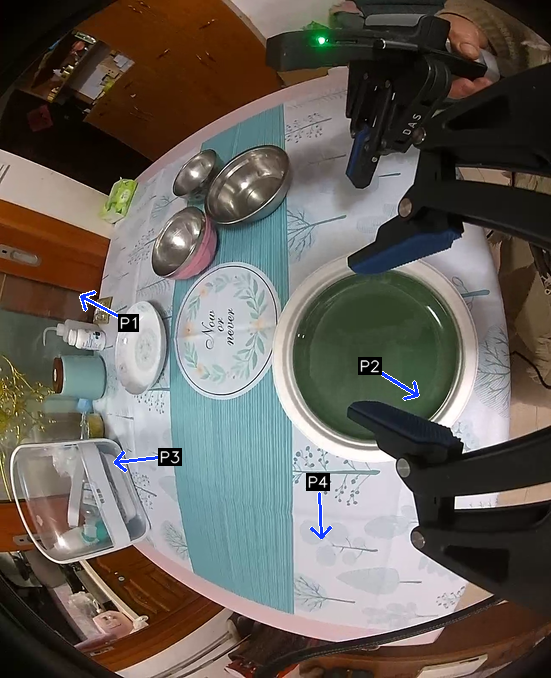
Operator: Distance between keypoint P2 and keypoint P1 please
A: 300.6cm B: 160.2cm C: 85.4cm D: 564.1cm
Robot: C
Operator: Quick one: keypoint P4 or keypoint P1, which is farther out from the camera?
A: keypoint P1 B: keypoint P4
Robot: A
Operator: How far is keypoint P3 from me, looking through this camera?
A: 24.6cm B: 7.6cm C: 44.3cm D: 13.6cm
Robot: C
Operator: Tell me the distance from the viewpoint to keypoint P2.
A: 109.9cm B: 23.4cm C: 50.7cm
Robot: B
